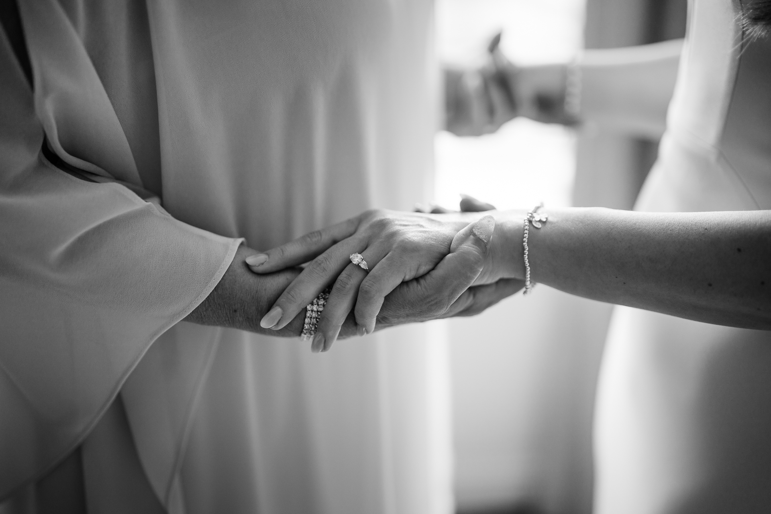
Seen from the camera, the silver bracelet at (537, 224) lies at a depth of 41 cm.
When the spot at (261, 408) and the spot at (288, 315) are compared by camera distance, the farther is the spot at (261, 408).
Relative to the camera, the spot at (27, 81) sits at a depth of 35 cm.
